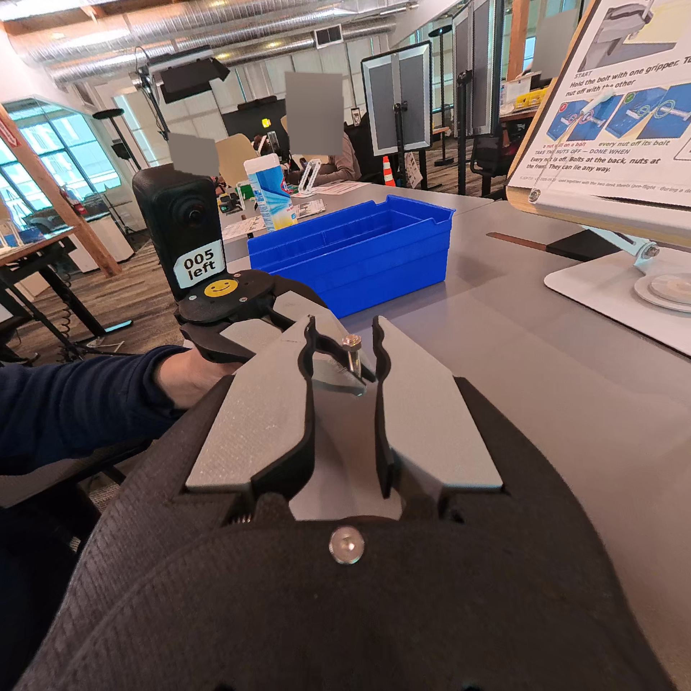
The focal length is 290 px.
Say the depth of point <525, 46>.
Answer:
4571 mm
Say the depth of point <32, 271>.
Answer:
1795 mm
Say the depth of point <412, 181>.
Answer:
3964 mm
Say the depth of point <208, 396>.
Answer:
87 mm
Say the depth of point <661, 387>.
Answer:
232 mm
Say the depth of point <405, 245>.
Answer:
385 mm
